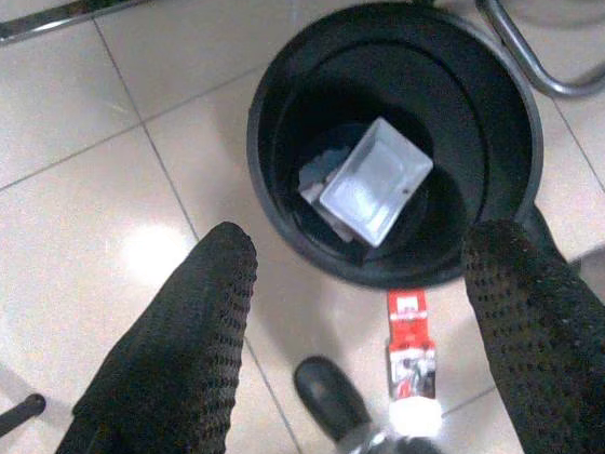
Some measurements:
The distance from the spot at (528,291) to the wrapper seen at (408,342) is 55 cm.
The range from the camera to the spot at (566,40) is 62 cm.
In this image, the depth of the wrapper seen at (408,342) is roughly 59 cm.
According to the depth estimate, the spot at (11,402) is 59 cm from the camera.
